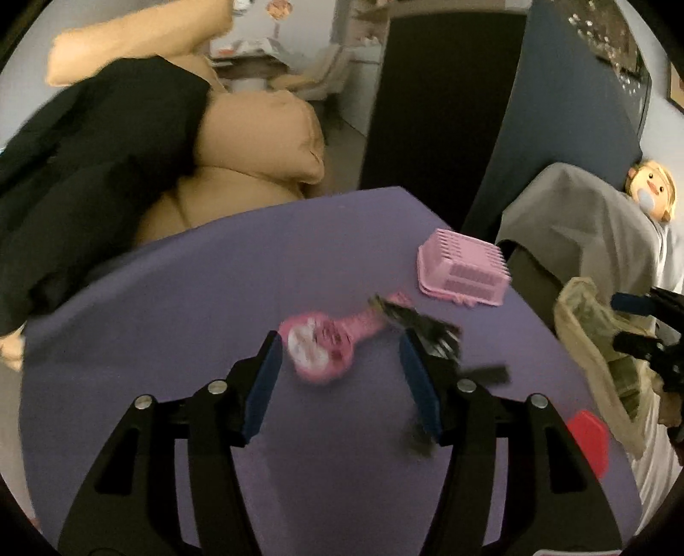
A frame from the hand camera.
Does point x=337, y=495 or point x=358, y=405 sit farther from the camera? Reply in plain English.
Measured from the camera, the farther of point x=337, y=495 and point x=358, y=405 is point x=358, y=405.
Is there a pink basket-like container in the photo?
Yes, there is a pink basket-like container in the photo.
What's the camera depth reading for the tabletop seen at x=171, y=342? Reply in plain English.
The camera depth at the tabletop seen at x=171, y=342 is 16.6 cm.
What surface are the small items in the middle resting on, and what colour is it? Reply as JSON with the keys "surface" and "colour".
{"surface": "table", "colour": "greyish purple"}
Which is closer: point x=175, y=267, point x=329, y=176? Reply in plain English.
Comparing how far point x=175, y=267 and point x=329, y=176 are from the camera, the nearer is point x=175, y=267.
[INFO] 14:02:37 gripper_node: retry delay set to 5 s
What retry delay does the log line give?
5 s
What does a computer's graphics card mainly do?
It produces the images that are shown on the screen.
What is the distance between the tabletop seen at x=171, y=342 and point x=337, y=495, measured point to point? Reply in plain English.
The actual distance between the tabletop seen at x=171, y=342 and point x=337, y=495 is close to 15.7 cm.
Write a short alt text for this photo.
Black gripper fingers reach over a table holding a pink basket and a few other small items.
